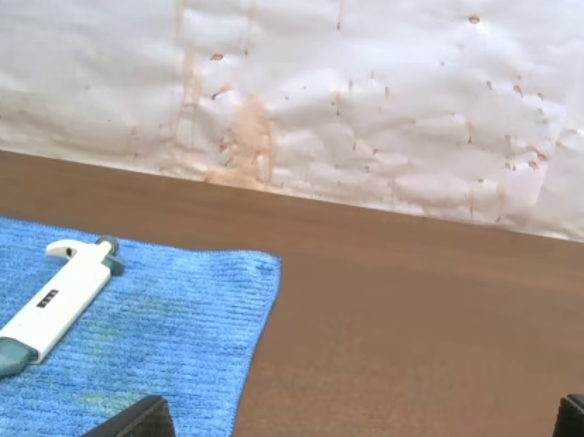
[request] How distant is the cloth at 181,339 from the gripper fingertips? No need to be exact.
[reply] About 0.28 metres from the cloth at 181,339.
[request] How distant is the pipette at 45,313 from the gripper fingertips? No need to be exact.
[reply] About 0.30 metres from the pipette at 45,313.
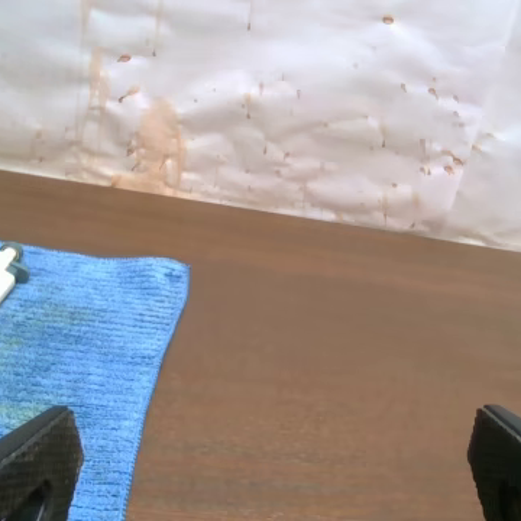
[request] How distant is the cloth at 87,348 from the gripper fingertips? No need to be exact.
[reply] About 0.28 metres from the cloth at 87,348.
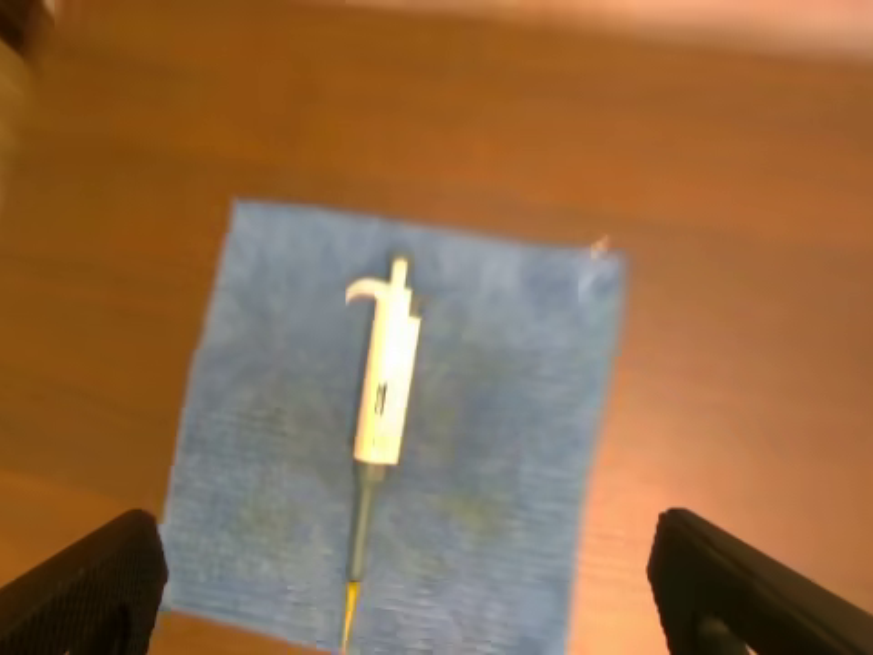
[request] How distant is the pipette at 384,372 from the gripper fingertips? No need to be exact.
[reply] About 0.31 metres from the pipette at 384,372.
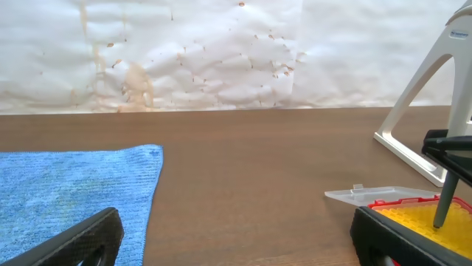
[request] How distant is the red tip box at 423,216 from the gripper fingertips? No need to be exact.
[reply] About 0.28 metres from the red tip box at 423,216.
